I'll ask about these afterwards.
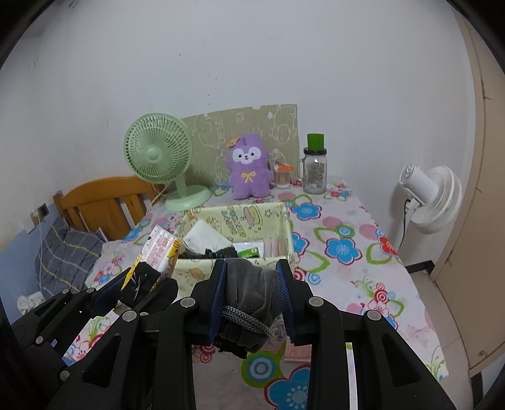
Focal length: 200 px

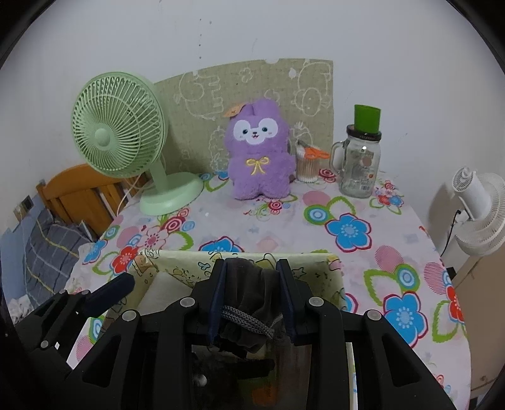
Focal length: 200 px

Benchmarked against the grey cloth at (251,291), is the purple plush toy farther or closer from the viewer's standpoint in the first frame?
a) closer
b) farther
b)
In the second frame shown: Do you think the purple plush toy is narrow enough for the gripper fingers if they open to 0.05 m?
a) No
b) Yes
a)
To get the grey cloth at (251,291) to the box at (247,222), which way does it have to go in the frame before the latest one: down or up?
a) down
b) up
b)
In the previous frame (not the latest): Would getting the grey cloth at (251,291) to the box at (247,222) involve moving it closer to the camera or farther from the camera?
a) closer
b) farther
b)
